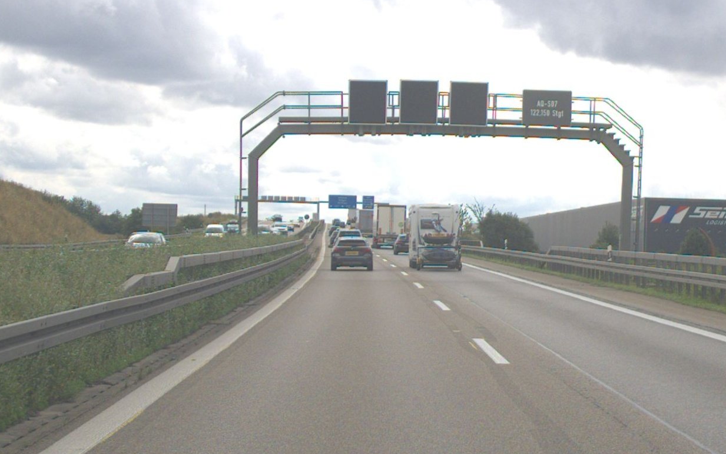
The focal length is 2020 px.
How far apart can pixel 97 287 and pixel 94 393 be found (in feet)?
14.7

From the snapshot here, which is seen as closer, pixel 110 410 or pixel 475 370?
pixel 110 410

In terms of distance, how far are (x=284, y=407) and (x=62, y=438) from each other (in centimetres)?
314

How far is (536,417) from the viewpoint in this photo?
1749 centimetres

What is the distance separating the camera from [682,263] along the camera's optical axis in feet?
196

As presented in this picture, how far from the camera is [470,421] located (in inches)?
676

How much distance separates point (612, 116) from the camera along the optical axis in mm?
74155

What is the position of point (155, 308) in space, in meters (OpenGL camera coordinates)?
(-2.60, -1.01, -25.30)

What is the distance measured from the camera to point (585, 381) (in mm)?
21842

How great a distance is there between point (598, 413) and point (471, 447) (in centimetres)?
335

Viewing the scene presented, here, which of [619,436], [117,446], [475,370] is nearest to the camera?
[117,446]

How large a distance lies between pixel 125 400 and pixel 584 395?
446 cm

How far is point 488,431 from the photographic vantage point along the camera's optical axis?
16144 millimetres

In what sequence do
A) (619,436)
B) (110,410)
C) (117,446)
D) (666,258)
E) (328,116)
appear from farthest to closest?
(328,116), (666,258), (110,410), (619,436), (117,446)

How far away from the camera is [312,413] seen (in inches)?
697

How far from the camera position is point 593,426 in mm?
16700

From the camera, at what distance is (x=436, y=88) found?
240 feet

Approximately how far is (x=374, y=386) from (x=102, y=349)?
284cm

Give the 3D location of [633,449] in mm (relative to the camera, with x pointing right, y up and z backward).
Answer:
(2001, -1634, -14864)

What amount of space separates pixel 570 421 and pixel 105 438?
4.12 m

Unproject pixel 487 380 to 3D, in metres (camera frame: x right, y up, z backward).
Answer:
(1.36, -1.66, -21.93)

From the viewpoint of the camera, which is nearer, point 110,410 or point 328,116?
point 110,410

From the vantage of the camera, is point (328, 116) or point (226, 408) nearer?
point (226, 408)
